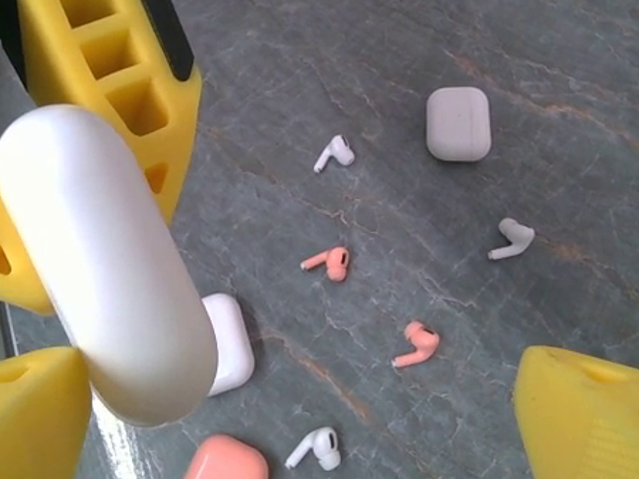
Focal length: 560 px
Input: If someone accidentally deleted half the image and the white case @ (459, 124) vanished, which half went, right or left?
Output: right
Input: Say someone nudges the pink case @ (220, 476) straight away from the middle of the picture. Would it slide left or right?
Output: left
